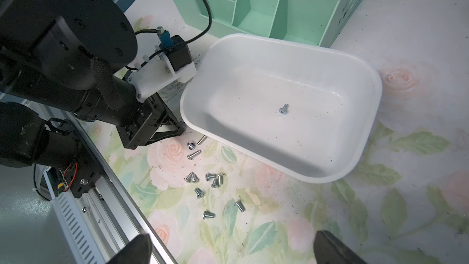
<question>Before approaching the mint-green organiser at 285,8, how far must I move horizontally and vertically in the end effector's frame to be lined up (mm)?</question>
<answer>Go 92 millimetres to the right and 137 millimetres up.</answer>
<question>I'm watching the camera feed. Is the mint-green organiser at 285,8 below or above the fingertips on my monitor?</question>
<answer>In the frame, the mint-green organiser at 285,8 is above the fingertips.</answer>
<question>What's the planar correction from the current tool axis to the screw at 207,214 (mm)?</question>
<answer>Aligning the claw with the screw at 207,214 in the gripper frame takes 32 millimetres to the left and 130 millimetres down.</answer>
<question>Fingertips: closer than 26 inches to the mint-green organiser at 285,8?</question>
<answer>Yes</answer>
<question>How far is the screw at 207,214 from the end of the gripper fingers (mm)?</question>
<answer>187 millimetres, roughly.</answer>
